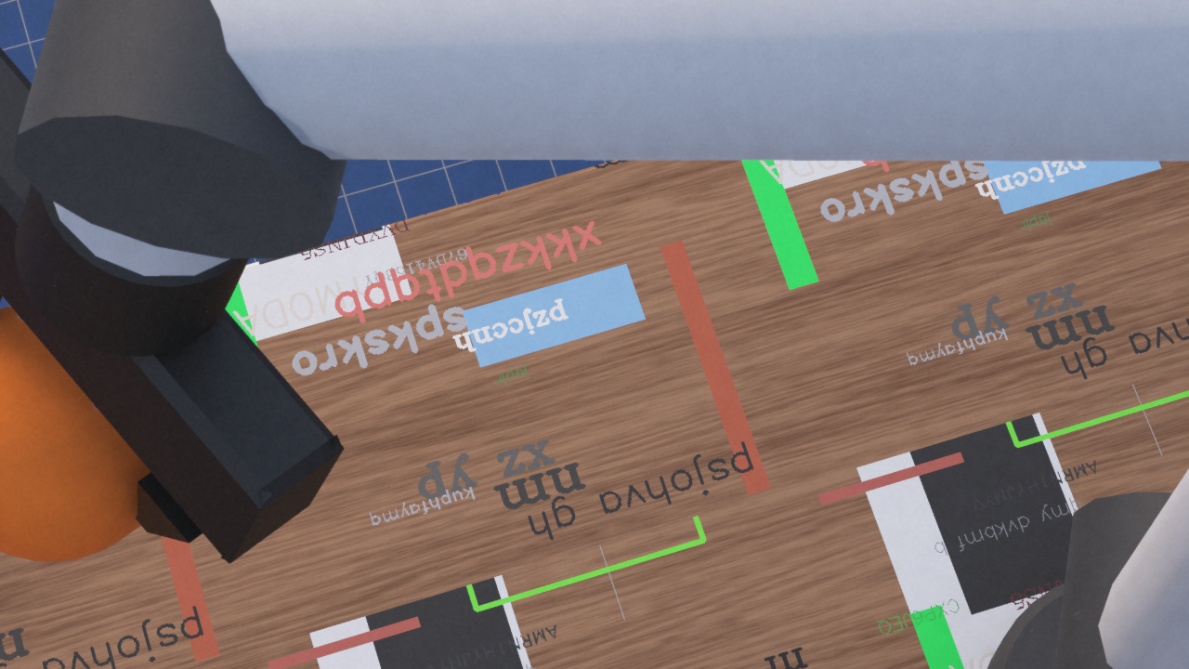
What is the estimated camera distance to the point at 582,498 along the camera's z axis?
1.011m

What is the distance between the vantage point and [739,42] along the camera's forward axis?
1.830ft

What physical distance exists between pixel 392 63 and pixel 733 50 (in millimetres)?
87

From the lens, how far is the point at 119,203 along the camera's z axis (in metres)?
0.675

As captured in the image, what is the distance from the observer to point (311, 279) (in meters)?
1.040

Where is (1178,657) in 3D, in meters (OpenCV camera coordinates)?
(0.165, 0.091, 0.803)

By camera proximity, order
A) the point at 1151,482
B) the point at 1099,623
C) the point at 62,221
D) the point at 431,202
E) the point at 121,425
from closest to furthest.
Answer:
the point at 62,221, the point at 121,425, the point at 1099,623, the point at 1151,482, the point at 431,202

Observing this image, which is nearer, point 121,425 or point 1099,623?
point 121,425

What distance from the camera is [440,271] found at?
104.2cm

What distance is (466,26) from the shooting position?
596 millimetres

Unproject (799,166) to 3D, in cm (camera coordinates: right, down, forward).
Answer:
(7.6, -6.2, 106.0)

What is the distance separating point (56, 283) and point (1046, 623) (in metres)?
0.383

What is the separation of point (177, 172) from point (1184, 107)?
245 millimetres

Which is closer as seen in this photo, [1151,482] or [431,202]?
[1151,482]

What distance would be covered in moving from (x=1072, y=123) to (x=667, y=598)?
49.2 centimetres

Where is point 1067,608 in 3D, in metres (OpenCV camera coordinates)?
(0.148, 0.085, 0.887)

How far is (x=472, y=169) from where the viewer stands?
1.871 meters

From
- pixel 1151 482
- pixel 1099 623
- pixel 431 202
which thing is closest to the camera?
pixel 1099 623

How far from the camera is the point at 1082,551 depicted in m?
0.887

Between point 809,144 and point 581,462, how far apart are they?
459 mm

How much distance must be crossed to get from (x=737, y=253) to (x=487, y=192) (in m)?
0.830

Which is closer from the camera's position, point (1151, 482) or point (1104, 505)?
point (1104, 505)

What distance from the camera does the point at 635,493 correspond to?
3.321 ft
